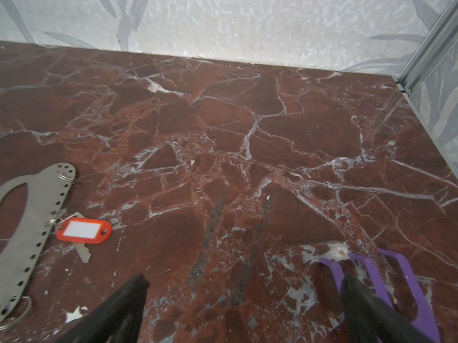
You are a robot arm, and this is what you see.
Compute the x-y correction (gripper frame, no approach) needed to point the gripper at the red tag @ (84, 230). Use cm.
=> 15.2 cm to the left, 4.5 cm down
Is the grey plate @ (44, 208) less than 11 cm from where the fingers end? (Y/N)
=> N
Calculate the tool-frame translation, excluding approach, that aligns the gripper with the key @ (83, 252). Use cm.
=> 14.6 cm to the left, 5.6 cm down
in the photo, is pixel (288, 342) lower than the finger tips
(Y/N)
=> Y
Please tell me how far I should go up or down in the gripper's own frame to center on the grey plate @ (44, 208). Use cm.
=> 3.4 cm down
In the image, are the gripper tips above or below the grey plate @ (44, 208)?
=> below
